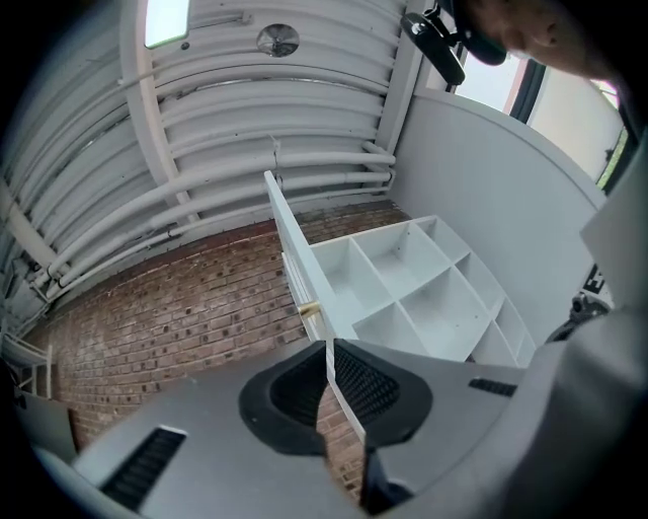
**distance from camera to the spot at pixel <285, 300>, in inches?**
29.8in.

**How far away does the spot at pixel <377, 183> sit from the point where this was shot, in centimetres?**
134.8cm.

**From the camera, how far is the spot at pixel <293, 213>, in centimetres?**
120.6cm.

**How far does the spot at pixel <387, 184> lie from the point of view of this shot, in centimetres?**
134.8cm.

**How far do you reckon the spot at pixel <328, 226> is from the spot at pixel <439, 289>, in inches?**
33.4in.

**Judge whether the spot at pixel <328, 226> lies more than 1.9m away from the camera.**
No.

